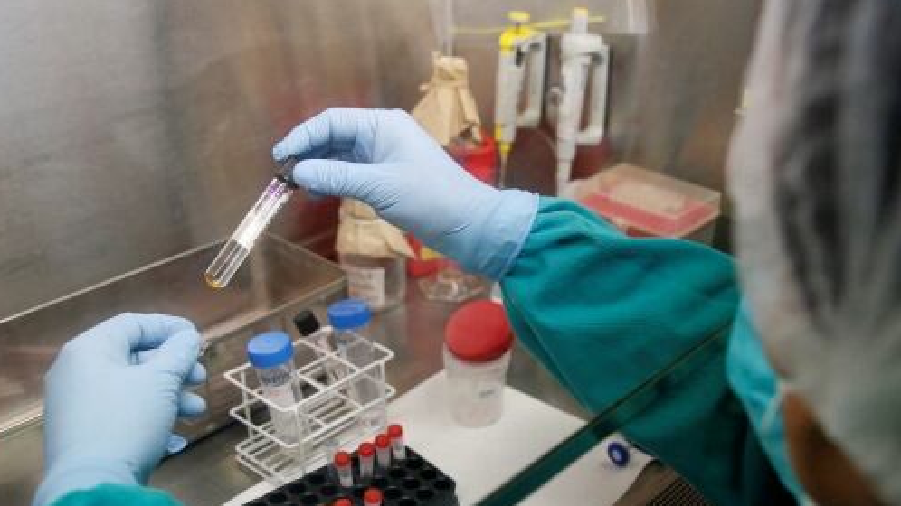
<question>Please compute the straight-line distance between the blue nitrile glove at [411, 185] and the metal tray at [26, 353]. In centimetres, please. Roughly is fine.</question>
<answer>30 centimetres</answer>
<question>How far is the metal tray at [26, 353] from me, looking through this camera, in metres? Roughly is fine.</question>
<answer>Close to 0.72 metres.</answer>
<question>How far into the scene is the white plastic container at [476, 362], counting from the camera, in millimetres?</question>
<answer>About 761 millimetres.</answer>
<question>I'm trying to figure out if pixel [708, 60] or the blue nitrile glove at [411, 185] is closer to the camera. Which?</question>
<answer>Going with the blue nitrile glove at [411, 185].</answer>
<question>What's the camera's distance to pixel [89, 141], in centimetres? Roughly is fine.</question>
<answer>Pixel [89, 141] sits about 73 centimetres away.</answer>
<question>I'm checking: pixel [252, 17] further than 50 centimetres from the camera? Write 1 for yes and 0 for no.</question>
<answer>1</answer>
